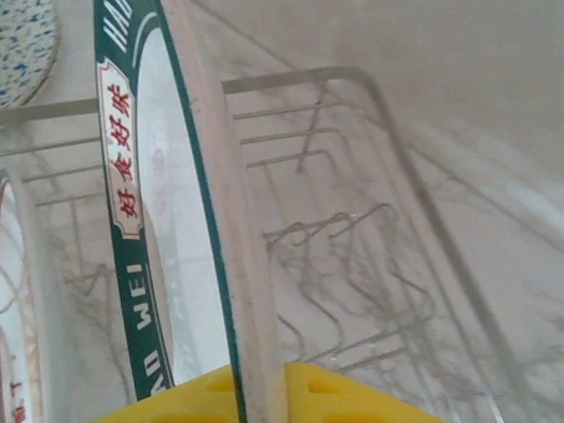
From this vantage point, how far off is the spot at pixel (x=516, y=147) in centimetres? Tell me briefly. Somewhere near 40.2 centimeters.
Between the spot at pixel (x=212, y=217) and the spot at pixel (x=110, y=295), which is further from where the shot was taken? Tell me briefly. The spot at pixel (x=110, y=295), by depth.
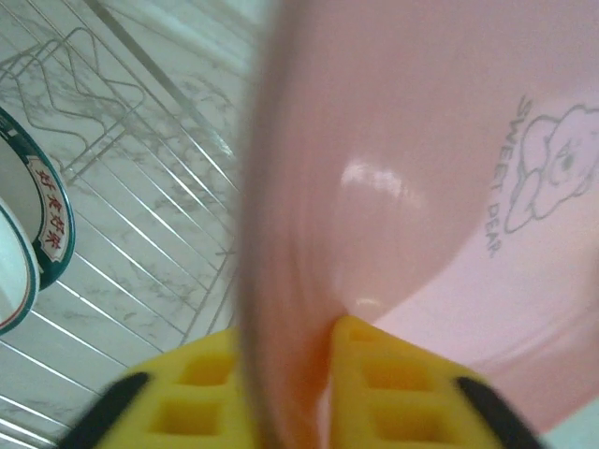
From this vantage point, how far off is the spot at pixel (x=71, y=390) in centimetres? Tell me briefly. Somewhere near 32.7 centimeters.
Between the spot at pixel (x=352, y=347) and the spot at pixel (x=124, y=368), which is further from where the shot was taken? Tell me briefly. The spot at pixel (x=124, y=368), by depth.
